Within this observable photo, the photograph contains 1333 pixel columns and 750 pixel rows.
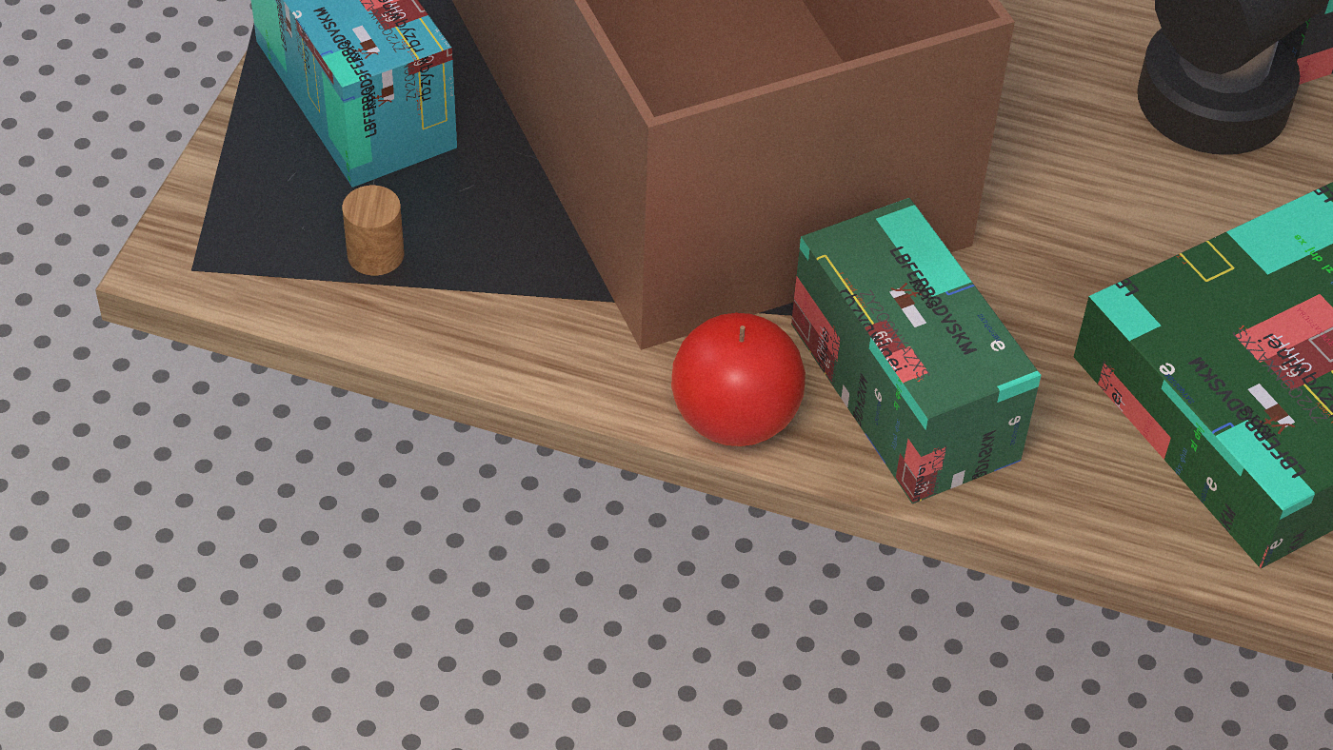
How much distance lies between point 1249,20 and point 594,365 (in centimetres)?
40.1

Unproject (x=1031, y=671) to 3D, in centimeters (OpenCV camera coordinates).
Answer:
(31.9, 25.9, 218.0)

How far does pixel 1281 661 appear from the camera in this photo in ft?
7.198

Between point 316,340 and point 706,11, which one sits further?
point 706,11

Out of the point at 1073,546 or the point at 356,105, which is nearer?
the point at 1073,546

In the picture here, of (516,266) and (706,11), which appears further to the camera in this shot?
(706,11)

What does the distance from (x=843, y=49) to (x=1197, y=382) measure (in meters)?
0.324

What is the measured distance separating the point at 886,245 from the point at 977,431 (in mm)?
111

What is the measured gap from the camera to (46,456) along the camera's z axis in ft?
7.524

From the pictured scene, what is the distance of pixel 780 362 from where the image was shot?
1.257 metres

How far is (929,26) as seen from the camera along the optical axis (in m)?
1.339

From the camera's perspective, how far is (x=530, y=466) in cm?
230.2

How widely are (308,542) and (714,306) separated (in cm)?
99.3

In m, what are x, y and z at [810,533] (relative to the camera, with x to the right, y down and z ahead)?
(0.131, 0.144, 2.265)

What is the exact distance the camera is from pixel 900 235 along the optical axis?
1.292 m

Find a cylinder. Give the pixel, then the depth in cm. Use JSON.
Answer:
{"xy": [373, 229], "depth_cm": 133.1}

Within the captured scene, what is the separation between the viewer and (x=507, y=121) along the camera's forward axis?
143.6 cm

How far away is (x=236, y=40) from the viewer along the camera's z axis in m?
2.638
